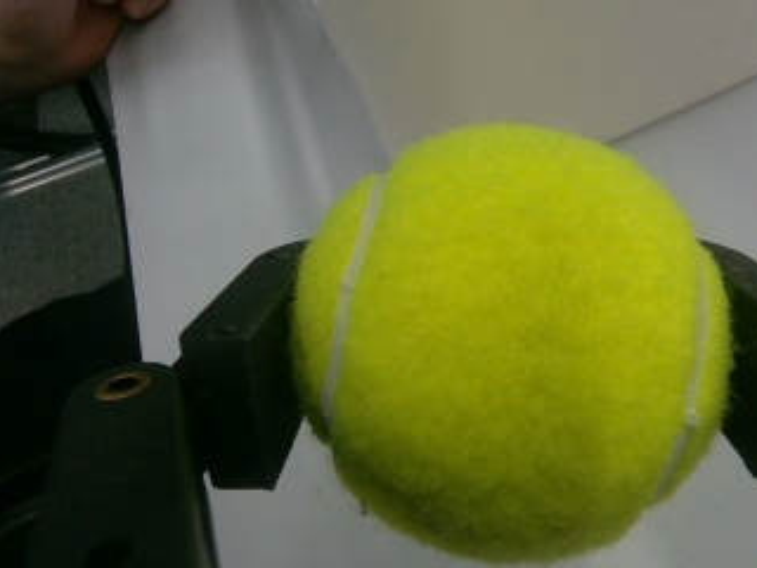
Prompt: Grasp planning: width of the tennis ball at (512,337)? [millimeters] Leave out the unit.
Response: 57

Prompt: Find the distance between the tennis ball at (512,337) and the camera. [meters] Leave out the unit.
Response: 0.062

